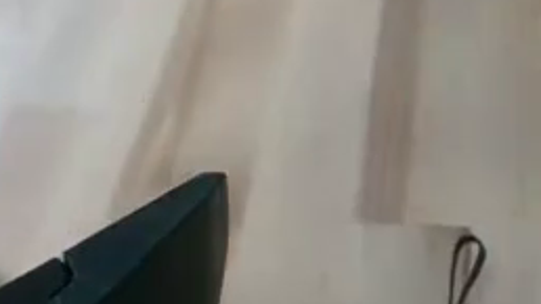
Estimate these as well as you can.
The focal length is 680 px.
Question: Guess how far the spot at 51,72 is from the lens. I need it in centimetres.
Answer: 34.1 cm

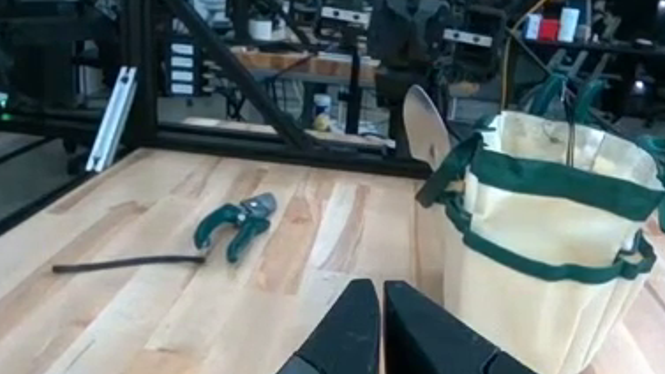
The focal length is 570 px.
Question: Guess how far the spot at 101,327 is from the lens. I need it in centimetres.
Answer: 39.4 cm

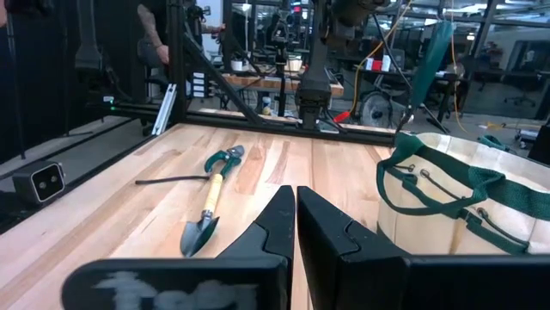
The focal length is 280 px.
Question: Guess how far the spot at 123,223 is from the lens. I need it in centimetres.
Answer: 36.6 cm

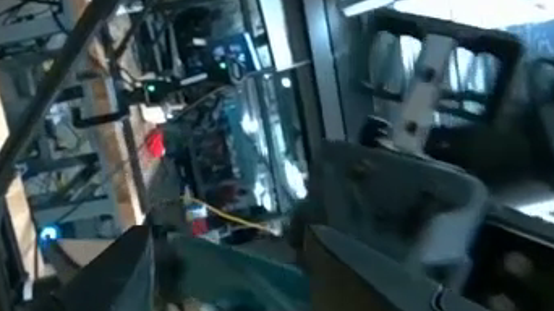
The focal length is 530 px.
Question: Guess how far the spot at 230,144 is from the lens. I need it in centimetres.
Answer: 430.0 cm

